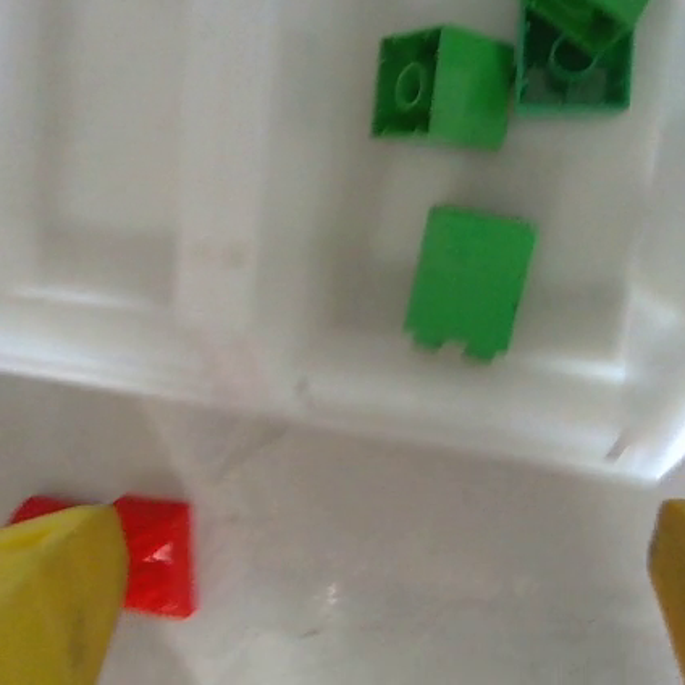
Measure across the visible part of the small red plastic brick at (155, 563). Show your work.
True span ≈ 4.2 cm
Edges: (151, 499), (159, 614)
Span in the image = √((159 - 151)² + (614 - 499)²) = 115 px
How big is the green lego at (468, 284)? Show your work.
True span ≈ 3.7 cm
Edges: (457, 340), (484, 214)
Span in the image = √((484 - 457)² + (340 - 214)²) = 129 px
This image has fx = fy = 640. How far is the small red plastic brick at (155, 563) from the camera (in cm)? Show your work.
Depth = focal length · true span / span in the image = 640 · 4.2 / 115 = 23.4 cm
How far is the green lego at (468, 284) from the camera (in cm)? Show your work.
Depth = focal length · true span / span in the image = 640 · 3.7 / 129 = 18.4 cm
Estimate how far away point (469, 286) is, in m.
0.18
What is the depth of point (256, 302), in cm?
15.2
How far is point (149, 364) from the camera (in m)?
0.20
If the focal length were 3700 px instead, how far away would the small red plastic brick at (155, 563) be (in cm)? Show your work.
Depth = focal length · true span / span in the image = 3700 · 4.2 / 115 = 135.1 cm
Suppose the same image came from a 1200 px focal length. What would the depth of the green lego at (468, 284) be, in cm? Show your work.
Depth = focal length · true span / span in the image = 1200 · 3.7 / 129 = 34.4 cm
